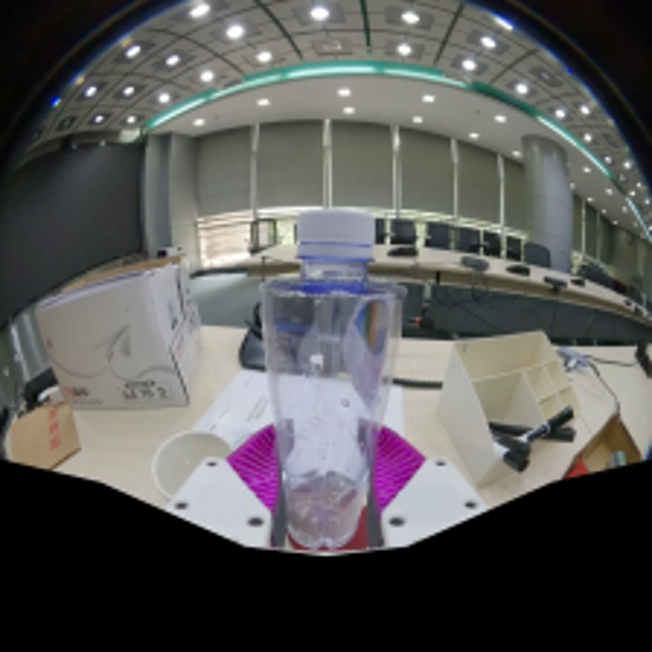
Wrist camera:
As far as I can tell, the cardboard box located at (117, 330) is 0.27 m from the camera.
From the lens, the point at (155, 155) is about 2.91 m away.
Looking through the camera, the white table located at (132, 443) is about 0.26 m away.
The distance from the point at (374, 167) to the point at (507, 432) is 5.10 m.
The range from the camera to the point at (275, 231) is 4.44 m.
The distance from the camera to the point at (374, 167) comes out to 4.18 m.
